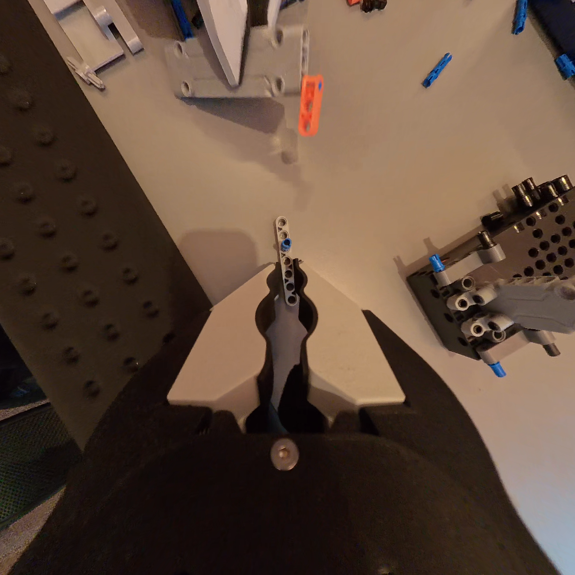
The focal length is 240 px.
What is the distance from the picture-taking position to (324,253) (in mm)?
158

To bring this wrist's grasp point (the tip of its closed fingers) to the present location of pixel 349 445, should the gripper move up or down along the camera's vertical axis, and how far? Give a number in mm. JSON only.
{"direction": "down", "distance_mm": 48}

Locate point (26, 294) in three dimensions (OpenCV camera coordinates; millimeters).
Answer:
(-139, 4, 128)

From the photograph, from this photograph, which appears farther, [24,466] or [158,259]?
[24,466]

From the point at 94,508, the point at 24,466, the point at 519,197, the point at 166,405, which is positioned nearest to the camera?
the point at 94,508

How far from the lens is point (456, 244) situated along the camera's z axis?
0.162m

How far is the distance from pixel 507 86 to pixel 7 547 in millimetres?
1405

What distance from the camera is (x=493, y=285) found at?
122mm

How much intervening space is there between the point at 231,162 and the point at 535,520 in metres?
0.312

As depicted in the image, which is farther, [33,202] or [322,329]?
[33,202]

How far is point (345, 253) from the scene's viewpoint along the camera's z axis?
0.520 feet

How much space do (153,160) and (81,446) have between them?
0.169 m

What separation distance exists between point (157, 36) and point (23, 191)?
0.406 ft

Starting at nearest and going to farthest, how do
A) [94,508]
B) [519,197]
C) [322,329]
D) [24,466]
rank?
1. [94,508]
2. [322,329]
3. [519,197]
4. [24,466]

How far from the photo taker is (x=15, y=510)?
0.733 ft

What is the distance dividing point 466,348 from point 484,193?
0.347 ft

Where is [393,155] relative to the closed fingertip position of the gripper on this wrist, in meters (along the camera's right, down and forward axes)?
(0.070, -0.073, 0.008)

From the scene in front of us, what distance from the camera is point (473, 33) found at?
163mm

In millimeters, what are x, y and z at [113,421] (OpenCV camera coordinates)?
(-42, 33, 58)

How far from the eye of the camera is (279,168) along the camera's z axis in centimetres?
15.6

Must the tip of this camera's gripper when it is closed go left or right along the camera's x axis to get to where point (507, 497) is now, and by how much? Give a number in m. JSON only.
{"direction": "right", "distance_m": 0.042}

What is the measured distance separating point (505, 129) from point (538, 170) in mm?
36

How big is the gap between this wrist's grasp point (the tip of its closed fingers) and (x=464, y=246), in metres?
0.113

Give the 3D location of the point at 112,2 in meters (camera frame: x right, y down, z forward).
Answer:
(-0.104, -0.169, 0.143)

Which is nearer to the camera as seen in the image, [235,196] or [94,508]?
[94,508]

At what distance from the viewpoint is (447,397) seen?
6.4 centimetres

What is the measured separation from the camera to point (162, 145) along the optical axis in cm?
15.2
